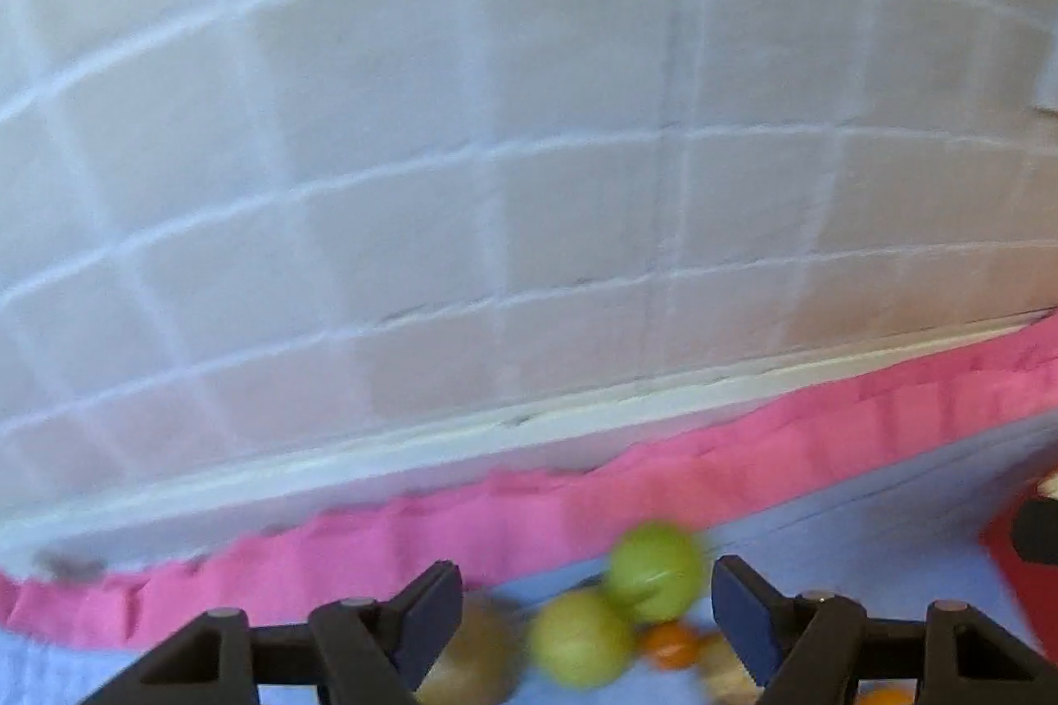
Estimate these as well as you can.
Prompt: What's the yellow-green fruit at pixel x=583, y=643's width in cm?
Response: 4.0 centimetres

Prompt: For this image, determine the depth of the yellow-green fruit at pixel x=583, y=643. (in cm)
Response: 24.2 centimetres

